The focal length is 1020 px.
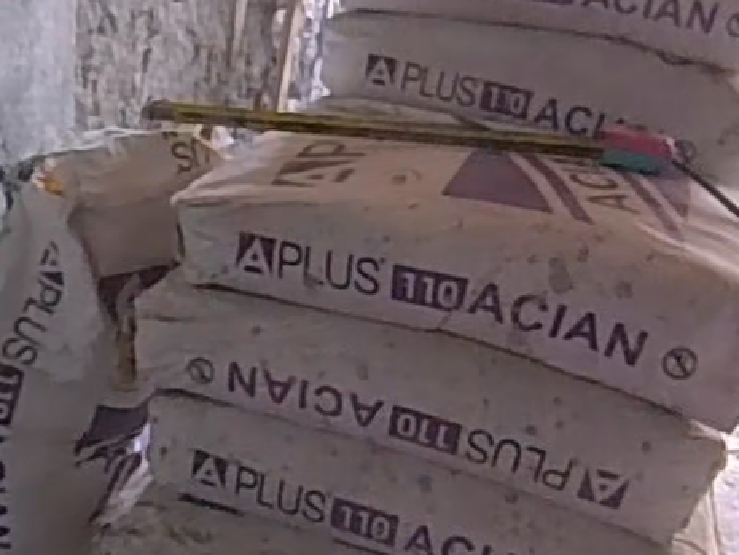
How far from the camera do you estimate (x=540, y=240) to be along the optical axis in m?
0.904

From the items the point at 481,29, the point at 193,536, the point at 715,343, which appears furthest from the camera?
the point at 481,29

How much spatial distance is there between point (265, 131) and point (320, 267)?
12.01 inches

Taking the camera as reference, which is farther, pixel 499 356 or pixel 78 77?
pixel 78 77

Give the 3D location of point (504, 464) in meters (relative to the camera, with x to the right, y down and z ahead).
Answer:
(0.126, 0.175, 0.950)

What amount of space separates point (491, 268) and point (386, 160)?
0.211 metres

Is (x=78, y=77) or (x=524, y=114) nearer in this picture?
(x=524, y=114)

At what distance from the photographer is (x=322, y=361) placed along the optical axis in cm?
97.3

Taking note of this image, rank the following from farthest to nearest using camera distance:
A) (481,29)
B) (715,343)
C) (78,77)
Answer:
(78,77), (481,29), (715,343)

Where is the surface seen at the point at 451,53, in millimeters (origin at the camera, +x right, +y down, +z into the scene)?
(106, -290, 1317)

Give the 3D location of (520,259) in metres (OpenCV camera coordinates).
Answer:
(0.133, -0.016, 0.896)

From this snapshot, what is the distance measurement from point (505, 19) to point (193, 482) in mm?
684

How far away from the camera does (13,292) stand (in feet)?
3.781

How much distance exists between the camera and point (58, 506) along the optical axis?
1207 mm

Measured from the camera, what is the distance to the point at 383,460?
0.991m

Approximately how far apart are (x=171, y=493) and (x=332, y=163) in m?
0.407

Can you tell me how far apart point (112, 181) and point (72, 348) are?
0.196 m

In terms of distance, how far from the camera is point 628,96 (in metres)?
1.286

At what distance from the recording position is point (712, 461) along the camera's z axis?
3.060ft

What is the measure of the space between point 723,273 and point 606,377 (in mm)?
136

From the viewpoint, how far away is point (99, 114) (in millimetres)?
2720

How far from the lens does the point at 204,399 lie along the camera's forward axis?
103.9 centimetres

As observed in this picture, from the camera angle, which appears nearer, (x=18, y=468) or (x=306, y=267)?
(x=306, y=267)
